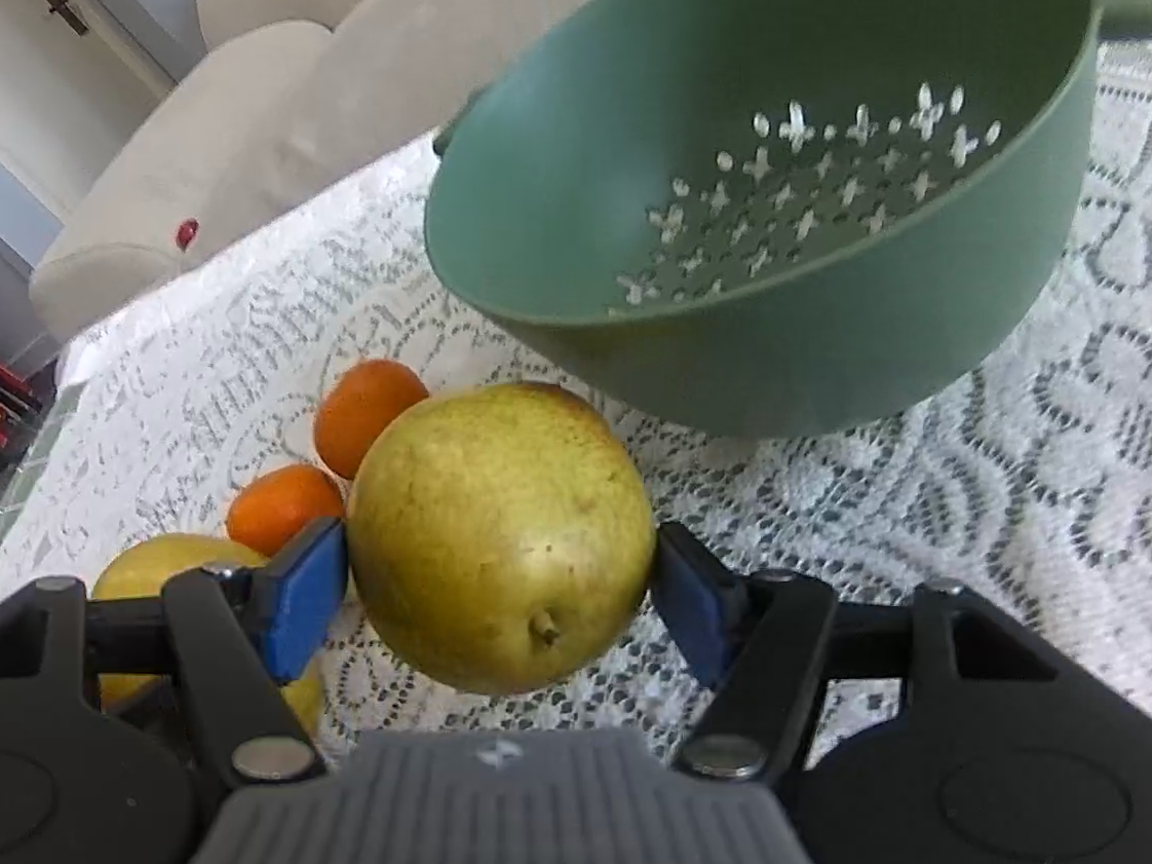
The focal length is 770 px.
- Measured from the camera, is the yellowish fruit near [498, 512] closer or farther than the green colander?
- closer
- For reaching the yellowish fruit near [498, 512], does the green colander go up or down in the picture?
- down
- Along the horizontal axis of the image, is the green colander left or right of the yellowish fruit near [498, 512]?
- right
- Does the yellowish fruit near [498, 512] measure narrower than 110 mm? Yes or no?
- yes
